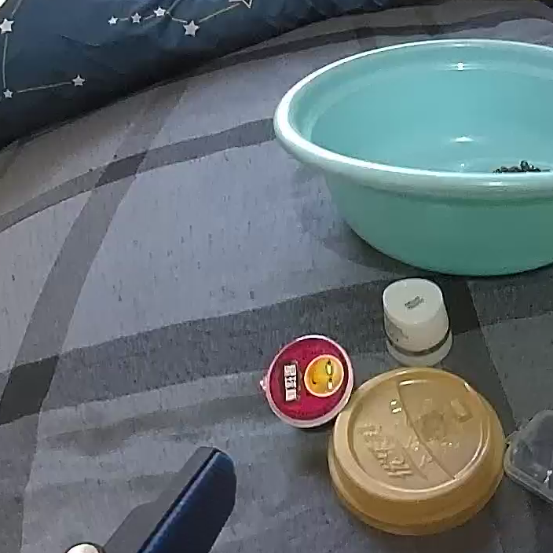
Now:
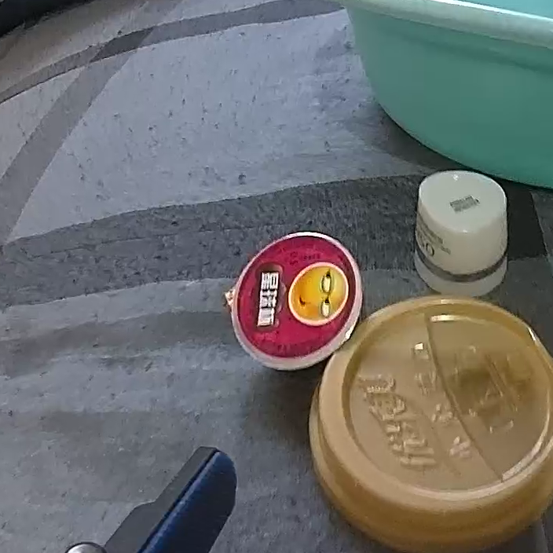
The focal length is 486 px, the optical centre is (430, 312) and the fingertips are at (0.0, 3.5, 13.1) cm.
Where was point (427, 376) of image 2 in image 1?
[401, 420]
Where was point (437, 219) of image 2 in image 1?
[397, 317]
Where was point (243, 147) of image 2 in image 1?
[248, 268]
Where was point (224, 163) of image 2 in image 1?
[235, 283]
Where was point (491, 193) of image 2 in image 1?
[432, 293]
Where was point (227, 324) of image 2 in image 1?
[263, 402]
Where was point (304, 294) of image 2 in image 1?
[314, 377]
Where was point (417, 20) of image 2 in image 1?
[371, 183]
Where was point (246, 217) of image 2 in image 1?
[261, 324]
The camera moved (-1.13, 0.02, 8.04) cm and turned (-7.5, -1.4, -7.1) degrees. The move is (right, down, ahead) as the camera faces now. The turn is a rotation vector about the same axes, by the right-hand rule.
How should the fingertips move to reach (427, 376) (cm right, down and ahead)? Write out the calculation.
In image 1: (401, 420)
Lens distortion: too large to triangulate
Estimated depth: about 14.2 cm
Right of the camera = (x - centre x) * depth / focal length = (427 - 430) * 14.2 / 486 = -0.1 cm
Down from the camera = (y - centre y) * depth / focal length = (376 - 312) * 14.2 / 486 = 1.9 cm
From the fingertips = (right, down, depth) - fingertips = (-0.1, 1.9, 14.2) - (0.0, 3.5, 13.1) = (-0.1, -1.6, 1.1) cm
Would closing now pinch that exact spot? no
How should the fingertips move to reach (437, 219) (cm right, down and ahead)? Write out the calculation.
In image 1: (397, 317)
Lens distortion: small
Corrected for the turn = (397, 317) rotated by (7.5, 1.4, 7.1) degrees = (412, 250)
Shift in y = 250 - 219 = 31 px
Pixels from centre = 250 - 312 = -62 px
Depth = (focal length * move down - pixels from centre * move ahead) / shift = (486 * 0.02 - (-62) * 8.04) / 31 = (9.72 - (-498.48)) / 31 = 508.2 / 31 = 16.4 cm
Right of the camera = (x - centre x) * depth / focal length = (437 - 430) * 16.4 / 486 = 0.2 cm
Down from the camera = (y - centre y) * depth / focal length = (219 - 312) * 16.4 / 486 = -3.1 cm
From the fingertips = (right, down, depth) - fingertips = (0.2, -3.1, 16.4) - (0.0, 3.5, 13.1) = (0.2, -6.6, 3.3) cm
Would closing now pinch that exact spot? no
